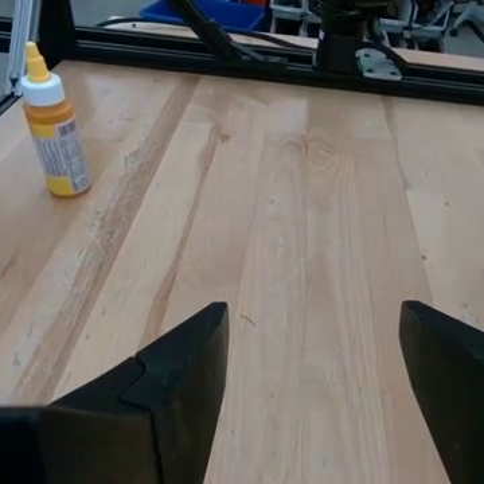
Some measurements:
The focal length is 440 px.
The physical width of the small yellow bottle comes out to 3.2 cm.
Along its longest axis, the small yellow bottle measures 11.7 cm.
The z-distance from the camera to the small yellow bottle is 31.5 cm.
